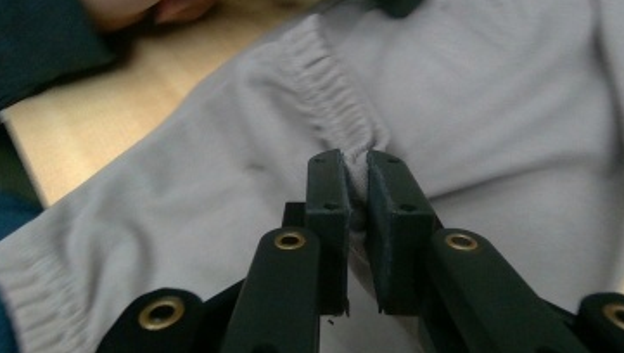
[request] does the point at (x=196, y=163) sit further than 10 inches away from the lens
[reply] No.
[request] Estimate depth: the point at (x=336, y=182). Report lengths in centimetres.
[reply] 9.2 centimetres or so.
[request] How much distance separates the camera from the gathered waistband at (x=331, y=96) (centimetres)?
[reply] About 16.2 centimetres from the camera.
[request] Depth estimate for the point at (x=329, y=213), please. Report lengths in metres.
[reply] It's 0.079 metres away.
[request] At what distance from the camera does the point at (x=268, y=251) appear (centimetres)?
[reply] Close to 7.1 centimetres.
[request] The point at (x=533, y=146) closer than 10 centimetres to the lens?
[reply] No.
